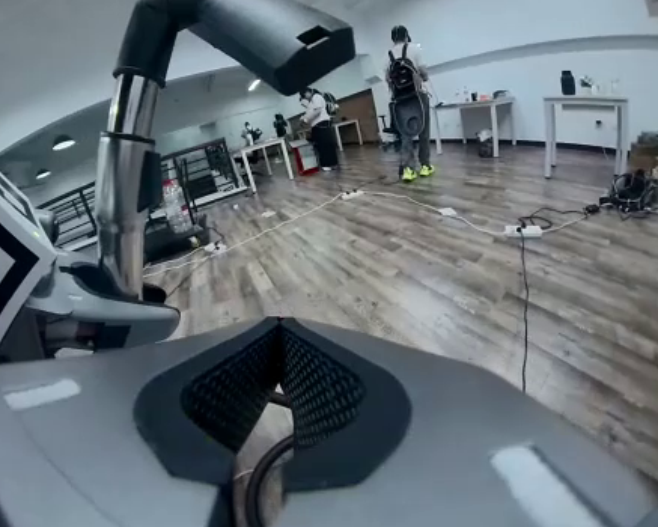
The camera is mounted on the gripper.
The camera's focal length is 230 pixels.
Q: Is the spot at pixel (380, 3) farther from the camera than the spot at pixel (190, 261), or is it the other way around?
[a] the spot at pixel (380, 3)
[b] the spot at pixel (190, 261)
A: [a]
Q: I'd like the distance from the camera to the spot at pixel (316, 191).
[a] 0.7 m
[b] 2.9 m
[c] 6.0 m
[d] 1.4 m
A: [b]
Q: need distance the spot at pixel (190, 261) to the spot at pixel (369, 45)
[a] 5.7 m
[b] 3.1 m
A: [a]
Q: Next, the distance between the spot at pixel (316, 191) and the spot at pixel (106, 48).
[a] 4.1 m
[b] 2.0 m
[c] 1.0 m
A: [a]
